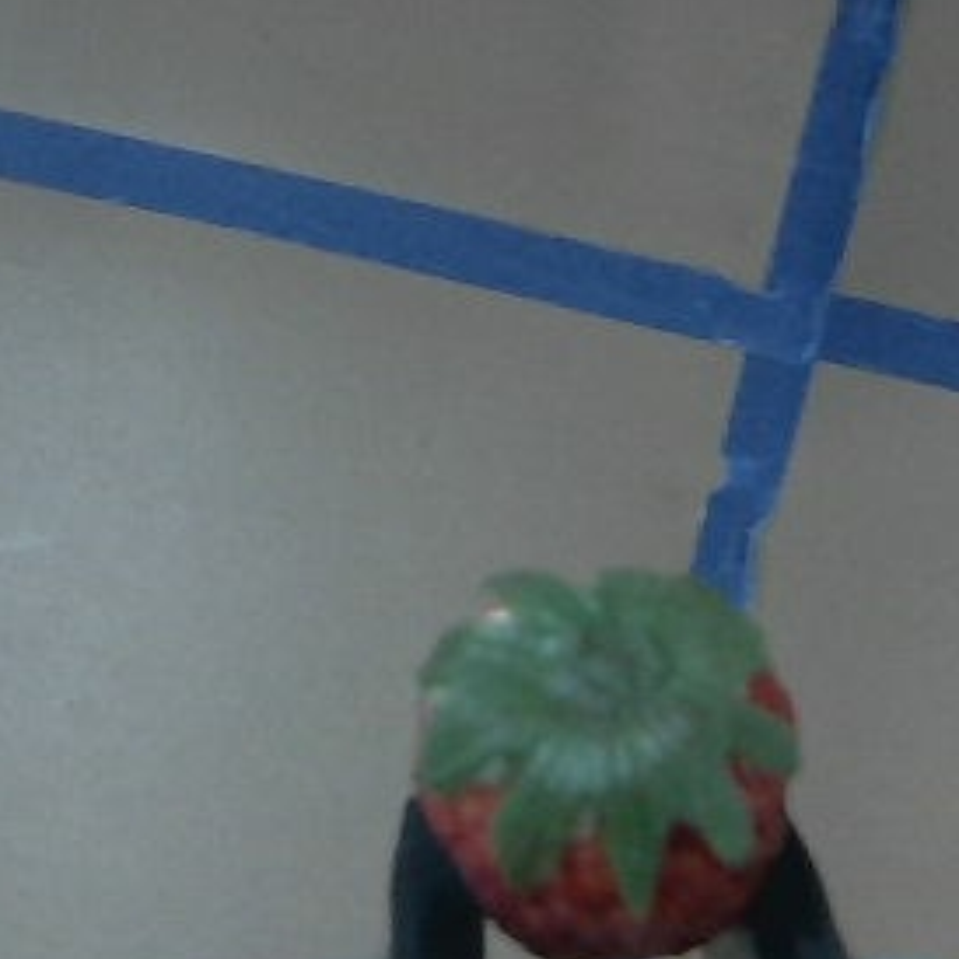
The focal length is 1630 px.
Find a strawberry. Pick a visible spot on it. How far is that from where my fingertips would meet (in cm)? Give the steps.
Where the fingertips would meet: pixel (594, 898), depth ≈ 16.0 cm
Strawberry: pixel (610, 747), depth ≈ 13.2 cm
Forward = object depth - fingertip depth = 13.2 - 16.0 = -2.8 cm
Right of the fingertips ≈ -0.1 cm
Down from the fingertips ≈ -2.3 cm
Distance = √(forward² + right² + down²) = √((-2.8)² + (-0.1)² + (-2.3)²) = 3.6 cm
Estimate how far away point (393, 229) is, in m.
0.230
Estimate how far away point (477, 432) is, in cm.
23.4
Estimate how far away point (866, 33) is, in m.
0.220
